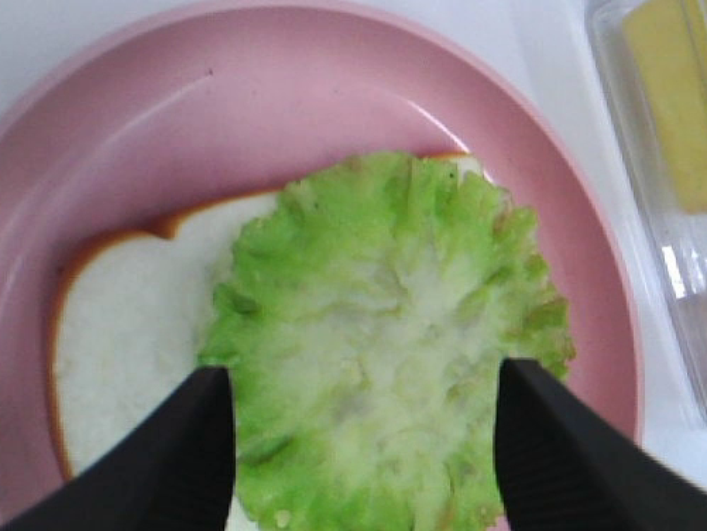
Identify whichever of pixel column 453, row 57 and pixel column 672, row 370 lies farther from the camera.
Pixel column 672, row 370
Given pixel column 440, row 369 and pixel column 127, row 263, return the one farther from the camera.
Pixel column 440, row 369
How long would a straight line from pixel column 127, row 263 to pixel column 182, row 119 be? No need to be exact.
Roughly 5 cm
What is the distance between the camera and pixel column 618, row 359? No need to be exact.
Roughly 23 cm
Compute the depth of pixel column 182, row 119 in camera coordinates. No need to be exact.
Roughly 19 cm
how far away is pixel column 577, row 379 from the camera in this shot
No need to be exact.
Roughly 24 cm
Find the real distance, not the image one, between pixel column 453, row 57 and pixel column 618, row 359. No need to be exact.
Roughly 11 cm
